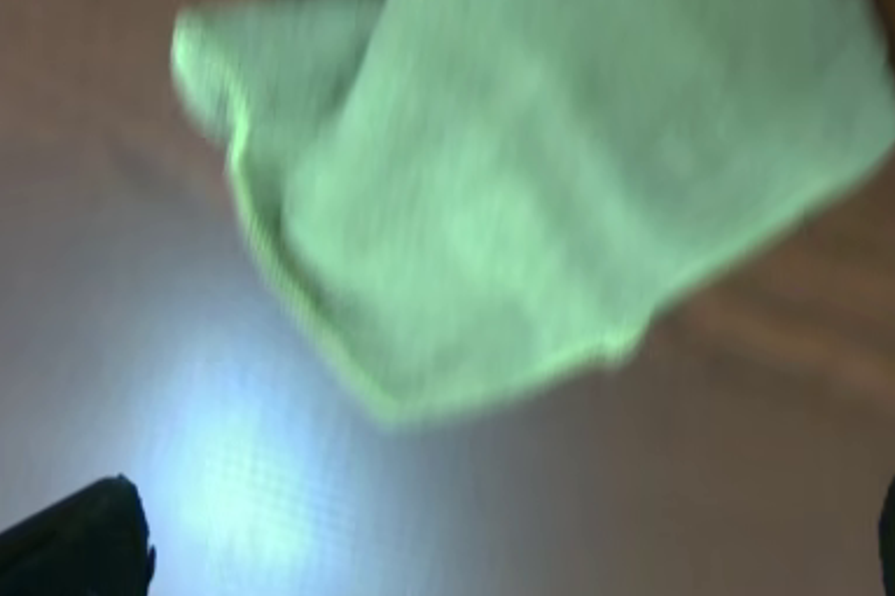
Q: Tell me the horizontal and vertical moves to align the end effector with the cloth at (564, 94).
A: Right by 1.8 centimeters, then up by 2.2 centimeters.
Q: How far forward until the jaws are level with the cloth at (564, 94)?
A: 14.9 centimeters.
